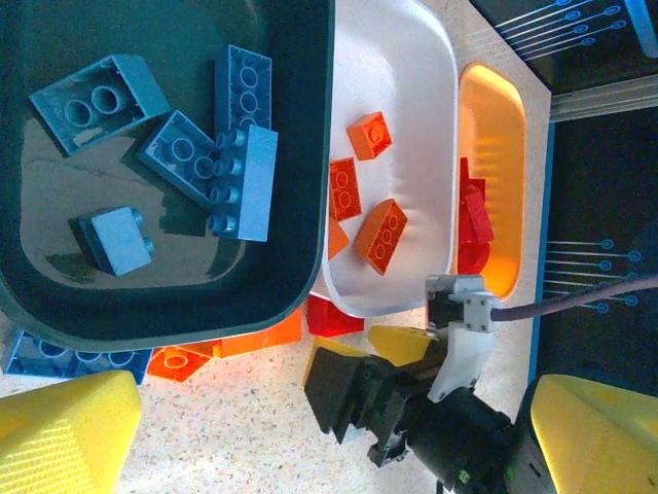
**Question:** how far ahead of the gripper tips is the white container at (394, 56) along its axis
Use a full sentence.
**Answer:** Ignoring sideways offset, the white container at (394, 56) is ahead of the fingertips along the gripper's pointing direction by 13.4 inches.

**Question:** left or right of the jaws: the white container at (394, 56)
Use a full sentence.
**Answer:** From the hand's current position, the white container at (394, 56) is to the right.

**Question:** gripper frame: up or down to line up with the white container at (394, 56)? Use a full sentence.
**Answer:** In the gripper's frame, pointing straight at the white container at (394, 56) requires the gripper to move up.

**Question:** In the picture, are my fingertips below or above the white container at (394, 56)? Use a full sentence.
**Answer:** The fingertips appear below the white container at (394, 56) in the picture.

